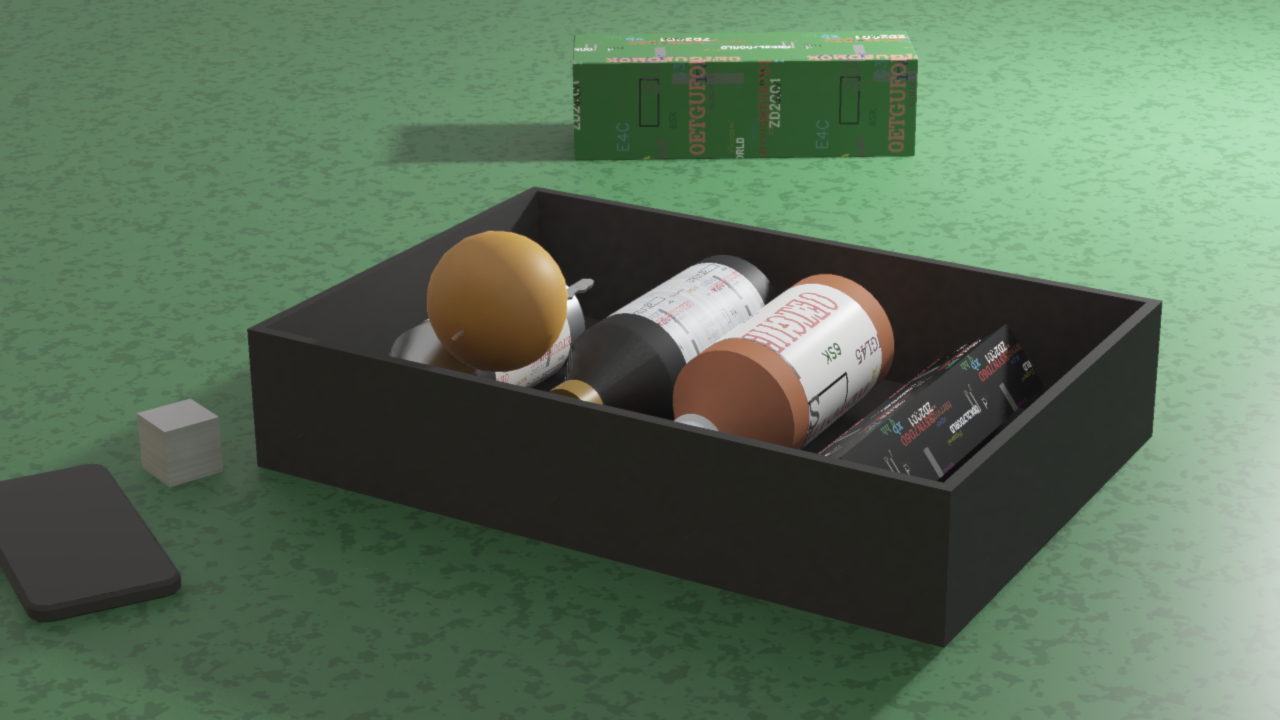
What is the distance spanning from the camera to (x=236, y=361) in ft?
4.506

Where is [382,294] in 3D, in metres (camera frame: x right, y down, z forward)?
(-0.137, -0.035, 1.298)

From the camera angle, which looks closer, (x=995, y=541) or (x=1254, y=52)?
(x=995, y=541)

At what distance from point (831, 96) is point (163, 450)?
0.648m

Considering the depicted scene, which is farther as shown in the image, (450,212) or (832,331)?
(450,212)

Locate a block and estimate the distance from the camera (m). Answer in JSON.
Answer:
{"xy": [180, 442], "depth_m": 1.216}

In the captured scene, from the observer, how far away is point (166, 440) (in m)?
1.211

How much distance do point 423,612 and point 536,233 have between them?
0.377 metres

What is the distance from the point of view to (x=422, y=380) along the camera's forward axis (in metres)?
1.165

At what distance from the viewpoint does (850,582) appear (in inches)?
42.31

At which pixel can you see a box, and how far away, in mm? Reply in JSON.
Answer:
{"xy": [744, 95], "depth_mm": 1696}

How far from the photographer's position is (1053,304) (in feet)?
4.147

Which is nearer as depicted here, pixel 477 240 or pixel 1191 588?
pixel 1191 588

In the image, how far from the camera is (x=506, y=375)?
4.147ft

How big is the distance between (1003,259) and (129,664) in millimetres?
671

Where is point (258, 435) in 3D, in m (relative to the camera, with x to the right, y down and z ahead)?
(-0.192, 0.038, 1.234)

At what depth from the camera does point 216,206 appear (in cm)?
162.7

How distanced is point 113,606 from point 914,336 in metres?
0.457

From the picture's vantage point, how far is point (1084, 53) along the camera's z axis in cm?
196.3
